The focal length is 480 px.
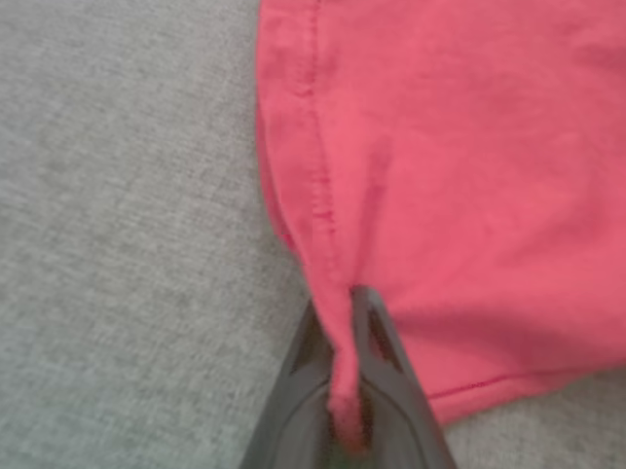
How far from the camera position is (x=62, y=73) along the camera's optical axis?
129 millimetres

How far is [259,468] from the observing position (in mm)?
62

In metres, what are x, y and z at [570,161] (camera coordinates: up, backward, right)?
(0.020, -0.126, 0.069)

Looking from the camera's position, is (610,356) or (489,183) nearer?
(610,356)

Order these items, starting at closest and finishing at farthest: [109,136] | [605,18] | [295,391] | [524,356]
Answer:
1. [295,391]
2. [524,356]
3. [109,136]
4. [605,18]

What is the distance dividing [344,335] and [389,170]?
0.051m

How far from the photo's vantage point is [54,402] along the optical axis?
8.2 centimetres

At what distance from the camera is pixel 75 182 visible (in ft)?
0.357

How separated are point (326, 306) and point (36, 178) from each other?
0.070 meters

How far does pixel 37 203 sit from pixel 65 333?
32 millimetres

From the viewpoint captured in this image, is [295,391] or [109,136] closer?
[295,391]

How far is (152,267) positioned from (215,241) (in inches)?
0.55

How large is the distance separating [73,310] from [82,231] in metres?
0.018

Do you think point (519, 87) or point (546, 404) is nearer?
point (546, 404)

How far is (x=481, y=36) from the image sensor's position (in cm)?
14.7

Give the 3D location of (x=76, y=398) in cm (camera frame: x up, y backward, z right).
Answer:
(-2.9, -8.3, -4.1)

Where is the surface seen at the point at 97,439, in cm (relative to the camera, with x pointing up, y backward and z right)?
(-3.5, -8.0, -3.6)

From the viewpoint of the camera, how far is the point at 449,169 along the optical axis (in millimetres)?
124

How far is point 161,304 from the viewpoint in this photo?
0.311ft

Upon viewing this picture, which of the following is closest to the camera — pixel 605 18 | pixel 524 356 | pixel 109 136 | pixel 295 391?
pixel 295 391

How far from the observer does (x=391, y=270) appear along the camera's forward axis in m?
0.106

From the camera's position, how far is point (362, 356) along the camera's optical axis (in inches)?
3.21

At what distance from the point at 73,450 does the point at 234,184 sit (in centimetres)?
6.3
